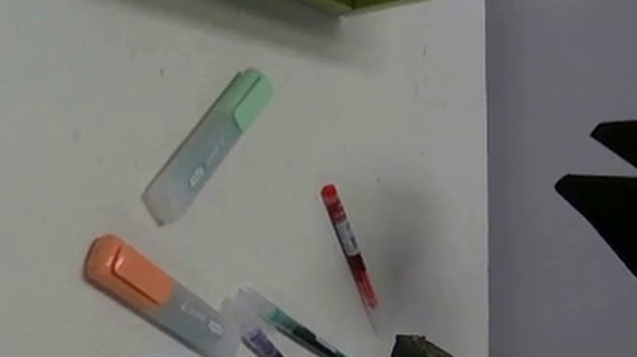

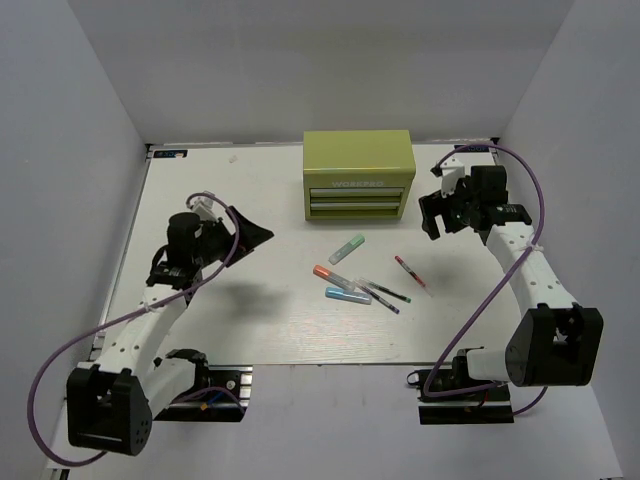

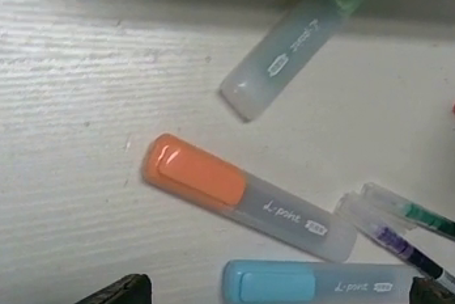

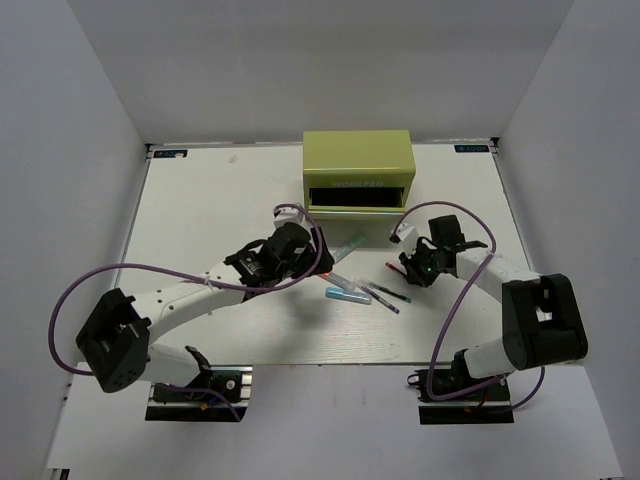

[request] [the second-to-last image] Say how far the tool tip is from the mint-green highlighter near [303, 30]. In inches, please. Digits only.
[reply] 6.1
